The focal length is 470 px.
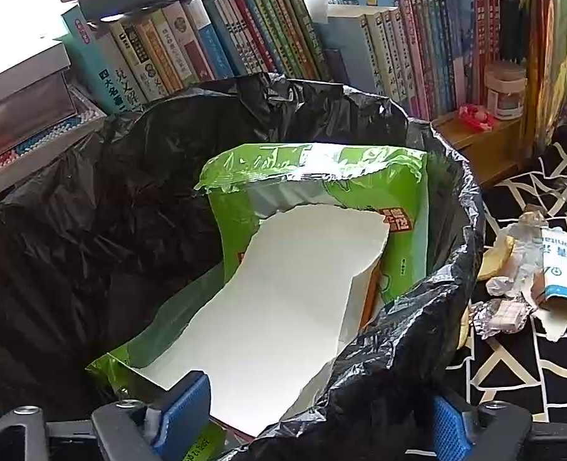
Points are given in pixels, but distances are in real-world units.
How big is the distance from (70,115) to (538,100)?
56.1 cm

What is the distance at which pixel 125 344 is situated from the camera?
0.295 m

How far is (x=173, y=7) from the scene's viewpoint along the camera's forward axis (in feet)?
1.205

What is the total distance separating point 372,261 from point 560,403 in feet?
0.796

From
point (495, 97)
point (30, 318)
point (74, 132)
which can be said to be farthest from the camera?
point (495, 97)

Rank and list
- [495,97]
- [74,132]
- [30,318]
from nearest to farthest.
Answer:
[30,318]
[74,132]
[495,97]

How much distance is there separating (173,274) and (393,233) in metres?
0.186

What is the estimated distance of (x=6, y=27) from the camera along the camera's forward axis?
454mm

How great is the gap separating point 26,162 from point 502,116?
536 mm

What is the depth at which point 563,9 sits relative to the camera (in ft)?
1.631

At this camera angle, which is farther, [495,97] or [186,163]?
[495,97]

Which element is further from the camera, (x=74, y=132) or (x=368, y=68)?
(x=368, y=68)

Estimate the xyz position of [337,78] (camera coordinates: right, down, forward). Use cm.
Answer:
(5.5, -16.1, 48.5)

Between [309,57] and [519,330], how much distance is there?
335mm

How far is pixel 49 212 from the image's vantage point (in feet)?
0.948

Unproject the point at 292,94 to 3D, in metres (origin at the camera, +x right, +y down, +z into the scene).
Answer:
(0.005, -0.094, 0.323)

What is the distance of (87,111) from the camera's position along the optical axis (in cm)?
33.9

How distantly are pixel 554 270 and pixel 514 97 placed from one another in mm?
247

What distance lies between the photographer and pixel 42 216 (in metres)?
0.285

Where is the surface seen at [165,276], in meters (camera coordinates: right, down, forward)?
(-0.090, 0.034, 0.357)

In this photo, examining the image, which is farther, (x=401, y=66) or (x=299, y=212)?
(x=401, y=66)

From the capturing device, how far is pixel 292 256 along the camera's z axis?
0.277 meters

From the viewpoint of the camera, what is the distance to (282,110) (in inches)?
12.94
